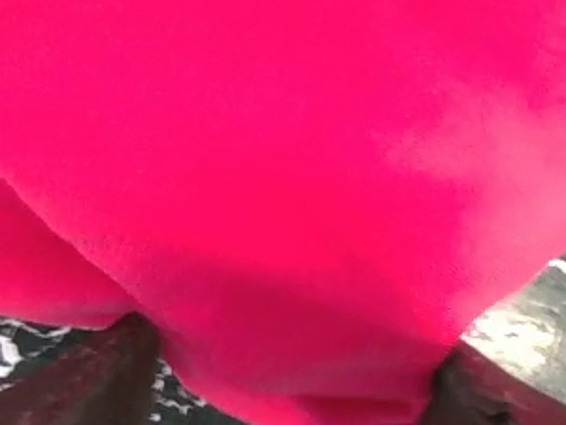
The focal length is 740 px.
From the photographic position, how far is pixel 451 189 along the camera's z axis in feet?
0.411

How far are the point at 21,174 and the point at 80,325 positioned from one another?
0.035 m

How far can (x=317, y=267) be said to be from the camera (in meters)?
0.127

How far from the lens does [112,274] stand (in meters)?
0.129

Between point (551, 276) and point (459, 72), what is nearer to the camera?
point (459, 72)

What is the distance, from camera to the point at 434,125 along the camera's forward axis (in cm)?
12.4

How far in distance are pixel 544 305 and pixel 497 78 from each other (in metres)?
0.056

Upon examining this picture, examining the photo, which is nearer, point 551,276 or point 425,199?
point 425,199

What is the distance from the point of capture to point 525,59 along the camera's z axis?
0.405 feet

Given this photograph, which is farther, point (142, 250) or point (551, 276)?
point (551, 276)

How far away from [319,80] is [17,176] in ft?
0.173

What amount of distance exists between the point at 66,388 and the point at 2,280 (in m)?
0.043

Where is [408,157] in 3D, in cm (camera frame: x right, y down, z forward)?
(2.1, -0.9, 12.4)

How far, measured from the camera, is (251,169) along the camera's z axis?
125mm

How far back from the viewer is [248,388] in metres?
0.140

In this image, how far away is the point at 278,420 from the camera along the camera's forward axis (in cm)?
14.5

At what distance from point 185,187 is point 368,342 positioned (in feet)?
0.138

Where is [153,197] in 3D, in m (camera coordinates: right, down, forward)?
(-0.022, -0.002, 0.124)

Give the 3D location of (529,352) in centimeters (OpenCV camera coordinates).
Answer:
(5.3, 3.0, 15.8)

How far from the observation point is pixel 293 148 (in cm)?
12.4

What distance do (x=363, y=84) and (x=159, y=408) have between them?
0.270 ft
